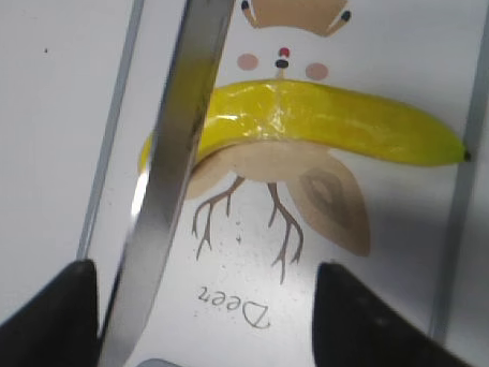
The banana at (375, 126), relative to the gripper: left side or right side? right
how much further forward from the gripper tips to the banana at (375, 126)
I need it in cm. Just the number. 16.5
